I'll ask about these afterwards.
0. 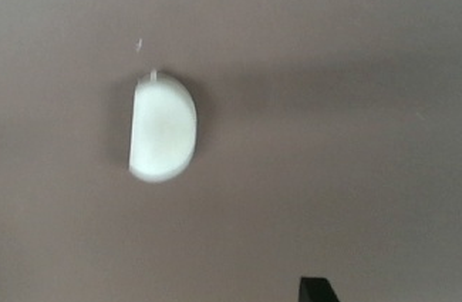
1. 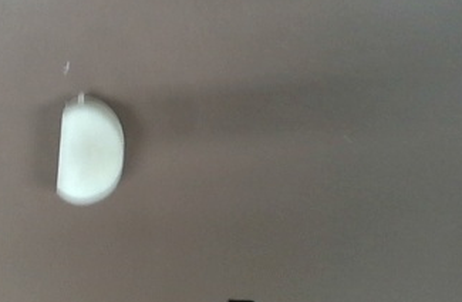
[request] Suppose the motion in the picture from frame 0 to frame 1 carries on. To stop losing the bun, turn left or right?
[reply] left
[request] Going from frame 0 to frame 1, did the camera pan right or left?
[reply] right
